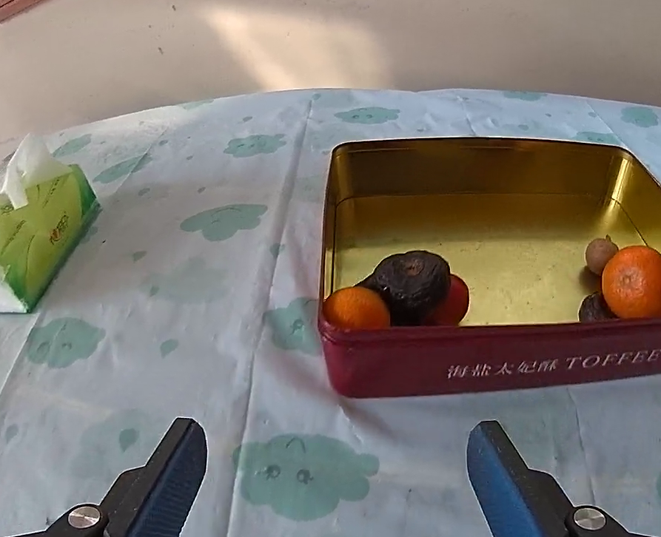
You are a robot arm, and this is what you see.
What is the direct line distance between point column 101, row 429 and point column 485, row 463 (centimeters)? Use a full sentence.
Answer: Measured point to point, point column 101, row 429 and point column 485, row 463 are 21.1 centimeters apart.
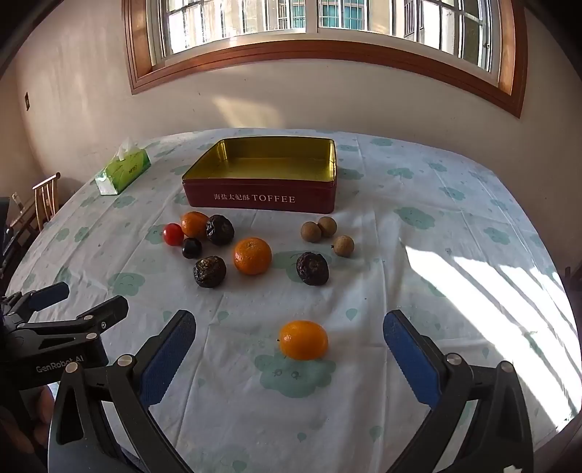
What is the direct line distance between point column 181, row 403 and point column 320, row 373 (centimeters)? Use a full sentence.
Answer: Measured point to point, point column 181, row 403 and point column 320, row 373 are 12.8 centimeters apart.
